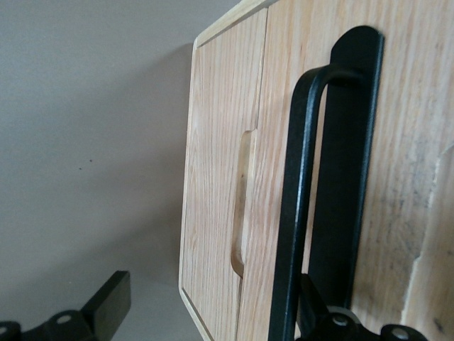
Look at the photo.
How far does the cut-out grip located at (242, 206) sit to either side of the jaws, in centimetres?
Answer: right: 2.4 centimetres
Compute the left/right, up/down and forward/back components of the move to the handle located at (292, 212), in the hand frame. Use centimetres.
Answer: right: 4.0 centimetres; up: 4.1 centimetres; back: 3.4 centimetres
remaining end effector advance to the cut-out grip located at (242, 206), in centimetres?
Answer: 7.0 centimetres
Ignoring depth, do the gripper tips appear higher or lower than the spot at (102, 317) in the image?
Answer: higher
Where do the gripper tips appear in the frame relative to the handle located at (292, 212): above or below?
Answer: below
